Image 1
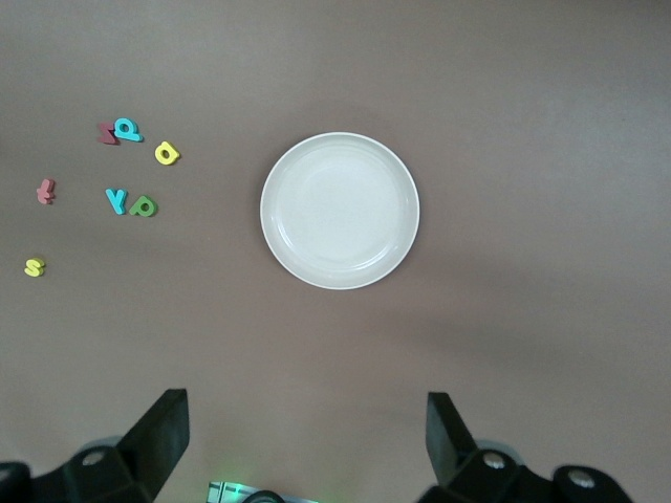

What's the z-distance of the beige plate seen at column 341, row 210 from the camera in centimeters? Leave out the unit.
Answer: 52.5
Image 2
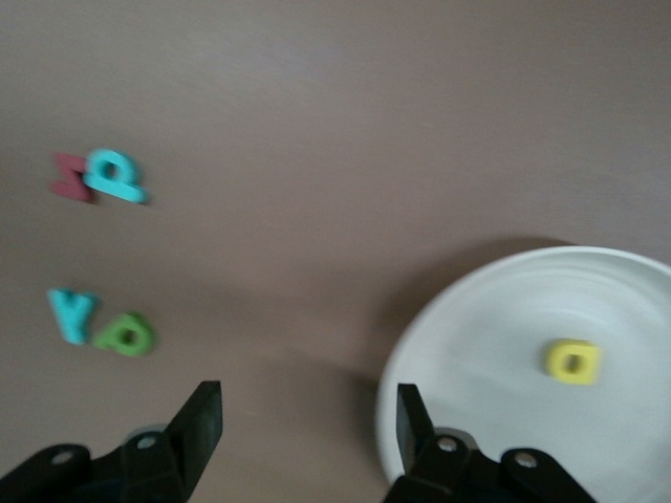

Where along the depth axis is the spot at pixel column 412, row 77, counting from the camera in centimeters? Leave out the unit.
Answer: 21.7
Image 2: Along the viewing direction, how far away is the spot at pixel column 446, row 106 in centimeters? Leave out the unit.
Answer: 21.9
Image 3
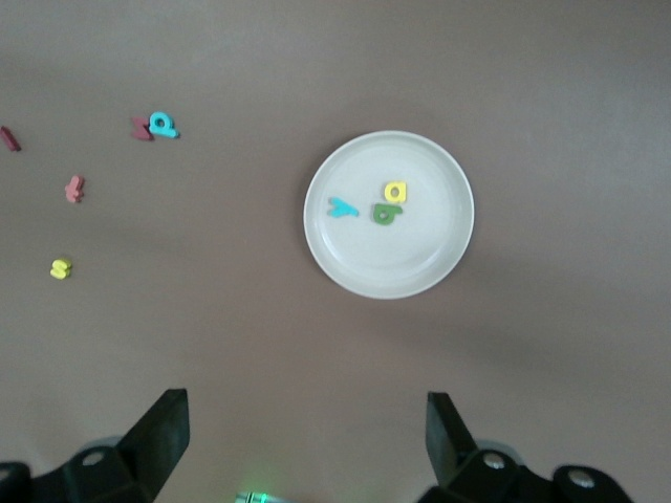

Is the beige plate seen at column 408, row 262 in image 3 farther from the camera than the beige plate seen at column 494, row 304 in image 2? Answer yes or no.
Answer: Yes.
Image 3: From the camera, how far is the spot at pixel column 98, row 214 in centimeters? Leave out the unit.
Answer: 51.1
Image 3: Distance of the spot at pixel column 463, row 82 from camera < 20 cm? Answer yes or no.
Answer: No.
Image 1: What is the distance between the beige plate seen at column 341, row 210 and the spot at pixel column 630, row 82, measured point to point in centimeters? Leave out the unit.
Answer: 37.7
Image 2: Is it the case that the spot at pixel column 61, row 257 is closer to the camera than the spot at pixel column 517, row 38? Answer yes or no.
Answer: No.
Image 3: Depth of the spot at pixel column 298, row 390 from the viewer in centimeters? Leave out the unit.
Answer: 57.3
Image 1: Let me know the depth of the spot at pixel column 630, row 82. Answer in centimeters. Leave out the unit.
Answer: 47.8
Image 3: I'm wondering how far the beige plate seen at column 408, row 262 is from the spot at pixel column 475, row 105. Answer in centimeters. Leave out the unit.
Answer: 19.9
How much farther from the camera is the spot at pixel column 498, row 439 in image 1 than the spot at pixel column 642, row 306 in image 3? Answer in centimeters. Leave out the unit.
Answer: 9.9
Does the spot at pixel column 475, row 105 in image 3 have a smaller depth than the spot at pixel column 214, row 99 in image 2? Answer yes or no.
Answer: No.
